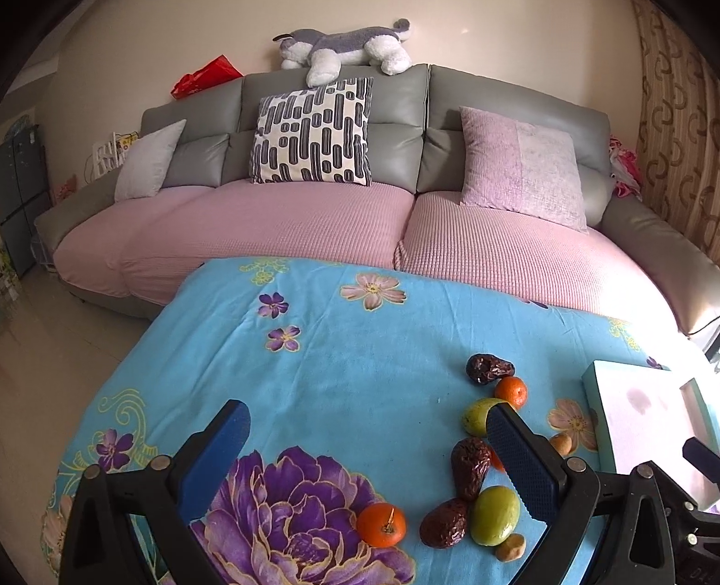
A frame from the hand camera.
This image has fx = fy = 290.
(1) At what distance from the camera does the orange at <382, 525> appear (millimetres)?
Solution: 144 mm
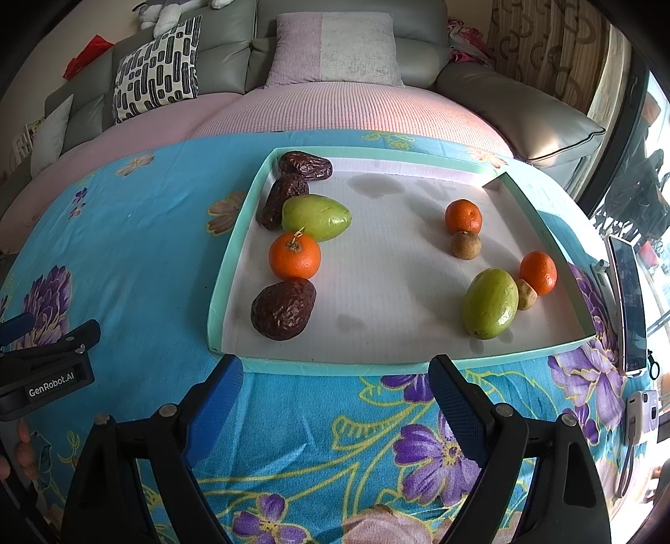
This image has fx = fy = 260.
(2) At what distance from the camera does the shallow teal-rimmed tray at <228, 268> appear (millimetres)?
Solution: 164 mm
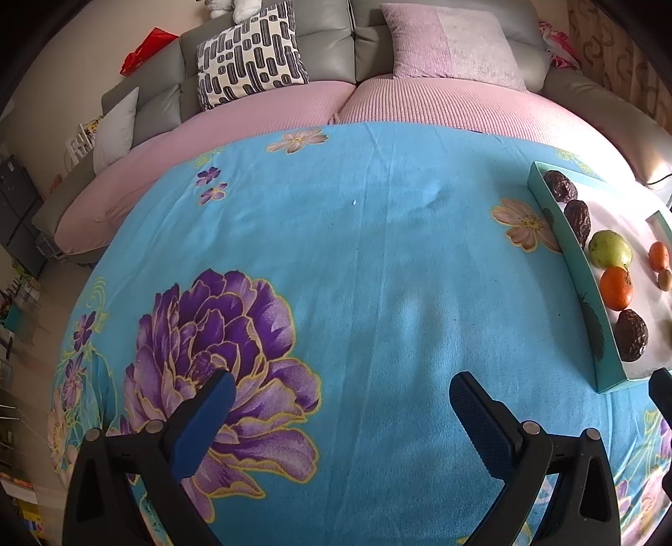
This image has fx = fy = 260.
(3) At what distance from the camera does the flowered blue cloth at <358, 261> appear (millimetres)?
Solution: 187 mm
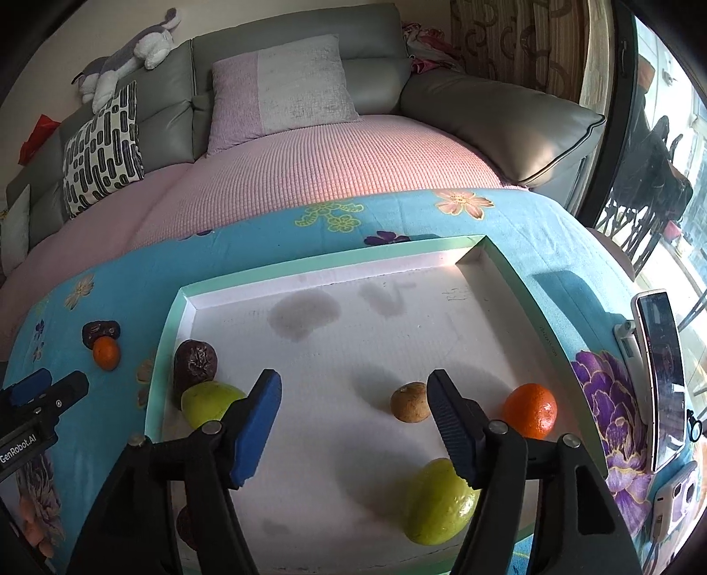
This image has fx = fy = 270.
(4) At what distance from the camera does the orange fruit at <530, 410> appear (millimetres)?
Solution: 127 mm
